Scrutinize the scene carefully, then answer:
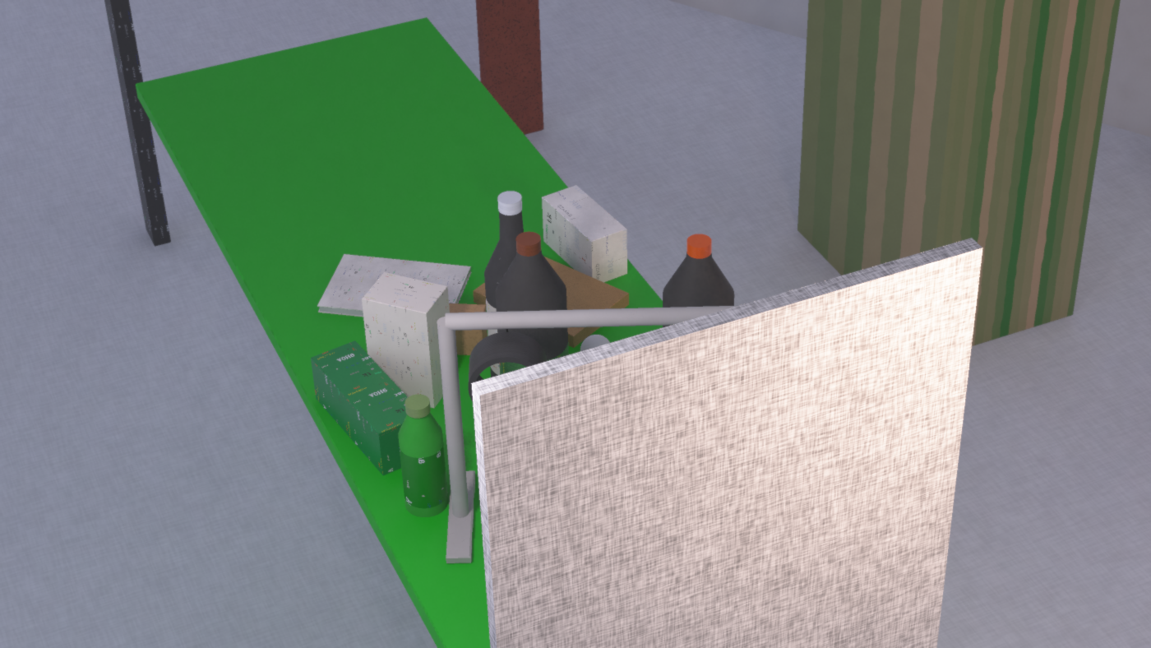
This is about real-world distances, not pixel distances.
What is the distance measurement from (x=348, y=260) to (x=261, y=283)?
12.9cm

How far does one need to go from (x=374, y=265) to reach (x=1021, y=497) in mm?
1548

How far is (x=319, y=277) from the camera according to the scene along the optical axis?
9.631 feet

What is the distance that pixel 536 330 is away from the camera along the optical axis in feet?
8.126

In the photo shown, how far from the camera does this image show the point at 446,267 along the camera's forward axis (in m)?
2.927

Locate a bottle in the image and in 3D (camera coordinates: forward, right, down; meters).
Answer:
[422,460], at (2.457, -0.185, 0.165)

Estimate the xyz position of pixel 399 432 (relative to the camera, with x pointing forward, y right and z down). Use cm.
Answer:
(246.1, -21.4, 13.2)

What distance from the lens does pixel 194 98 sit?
132.33 inches

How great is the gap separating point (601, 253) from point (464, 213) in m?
0.286

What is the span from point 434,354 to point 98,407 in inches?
68.31

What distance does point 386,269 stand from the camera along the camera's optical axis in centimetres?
292.8

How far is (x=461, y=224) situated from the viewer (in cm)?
303.7

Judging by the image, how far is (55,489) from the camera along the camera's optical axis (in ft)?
13.040

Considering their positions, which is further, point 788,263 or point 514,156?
point 788,263

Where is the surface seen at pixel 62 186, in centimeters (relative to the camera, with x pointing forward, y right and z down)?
(486.9, -123.6, -33.2)

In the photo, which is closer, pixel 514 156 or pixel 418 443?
pixel 418 443

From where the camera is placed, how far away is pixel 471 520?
2490 mm

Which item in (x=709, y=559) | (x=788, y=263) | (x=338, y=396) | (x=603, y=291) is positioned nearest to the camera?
(x=709, y=559)
